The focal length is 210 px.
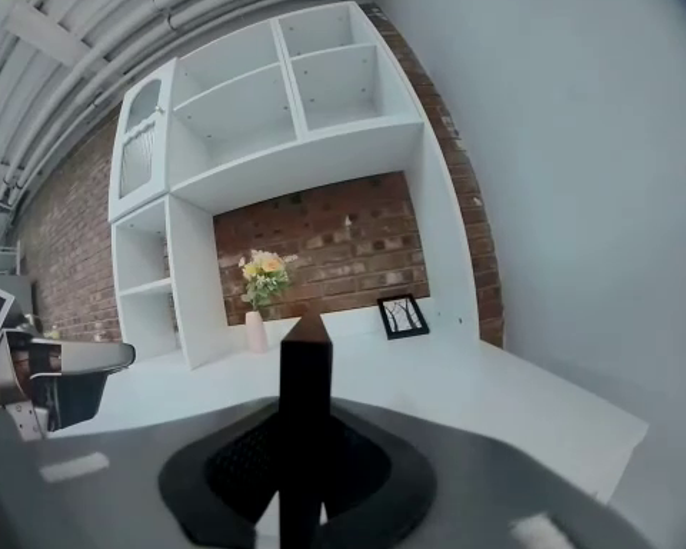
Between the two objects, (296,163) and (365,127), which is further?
(296,163)

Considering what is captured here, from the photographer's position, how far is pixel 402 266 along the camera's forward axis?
0.75 m

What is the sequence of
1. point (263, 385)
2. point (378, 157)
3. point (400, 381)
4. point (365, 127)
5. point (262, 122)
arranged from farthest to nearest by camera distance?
point (262, 122)
point (378, 157)
point (365, 127)
point (263, 385)
point (400, 381)

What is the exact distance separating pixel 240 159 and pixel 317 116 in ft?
1.37

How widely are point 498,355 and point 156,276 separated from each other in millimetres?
1024

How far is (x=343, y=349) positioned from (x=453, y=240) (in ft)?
1.19

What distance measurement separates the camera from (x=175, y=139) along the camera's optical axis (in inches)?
19.06

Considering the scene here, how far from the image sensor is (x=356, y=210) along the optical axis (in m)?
0.76

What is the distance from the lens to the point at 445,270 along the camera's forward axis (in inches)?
21.01

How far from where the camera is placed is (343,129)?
0.45 m

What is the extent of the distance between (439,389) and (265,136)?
2.952ft

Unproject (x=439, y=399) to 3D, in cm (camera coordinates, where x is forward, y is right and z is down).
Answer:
(25.2, 13.2, 16.0)

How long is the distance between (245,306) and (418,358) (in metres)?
0.62

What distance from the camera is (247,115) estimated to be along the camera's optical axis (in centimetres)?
61.3

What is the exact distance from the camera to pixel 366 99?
2.227 ft

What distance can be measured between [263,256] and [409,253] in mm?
488

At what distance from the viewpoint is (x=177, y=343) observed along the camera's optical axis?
25.87 inches

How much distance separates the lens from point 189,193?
49.8 centimetres

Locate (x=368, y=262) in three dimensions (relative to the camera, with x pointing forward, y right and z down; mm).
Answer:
(753, 87, -42)

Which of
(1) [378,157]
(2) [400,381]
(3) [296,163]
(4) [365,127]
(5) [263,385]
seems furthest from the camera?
(1) [378,157]

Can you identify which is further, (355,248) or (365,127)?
(355,248)

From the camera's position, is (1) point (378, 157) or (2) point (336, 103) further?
(2) point (336, 103)

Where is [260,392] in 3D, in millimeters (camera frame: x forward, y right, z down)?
(322, -137, 206)
